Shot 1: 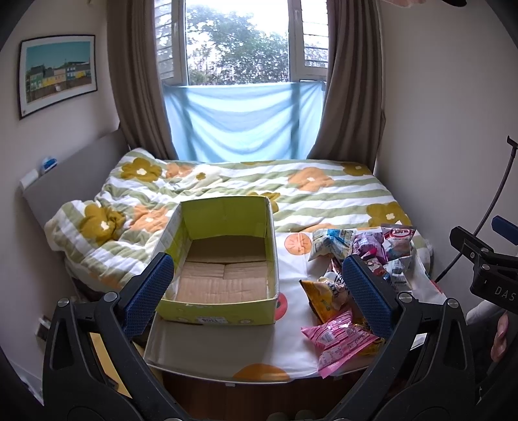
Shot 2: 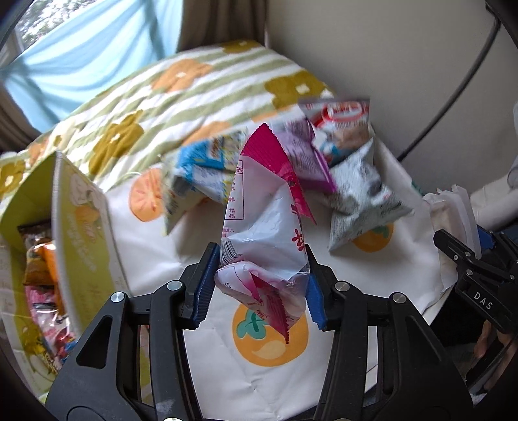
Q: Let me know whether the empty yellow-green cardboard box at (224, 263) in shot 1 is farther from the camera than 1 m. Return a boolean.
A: false
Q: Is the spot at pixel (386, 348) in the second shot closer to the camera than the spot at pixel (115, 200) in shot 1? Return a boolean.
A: true
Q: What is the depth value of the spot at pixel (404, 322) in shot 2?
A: ~0.049 m
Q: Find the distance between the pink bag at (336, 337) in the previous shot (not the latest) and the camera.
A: ~0.274 m
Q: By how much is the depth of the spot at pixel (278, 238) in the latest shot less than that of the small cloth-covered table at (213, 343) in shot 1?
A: 0.230 m
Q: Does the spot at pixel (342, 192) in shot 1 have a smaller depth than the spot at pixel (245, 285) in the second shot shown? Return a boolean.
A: false
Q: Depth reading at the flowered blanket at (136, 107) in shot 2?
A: ~0.687 m
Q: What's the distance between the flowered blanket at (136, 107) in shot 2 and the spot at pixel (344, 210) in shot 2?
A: ~0.902 m
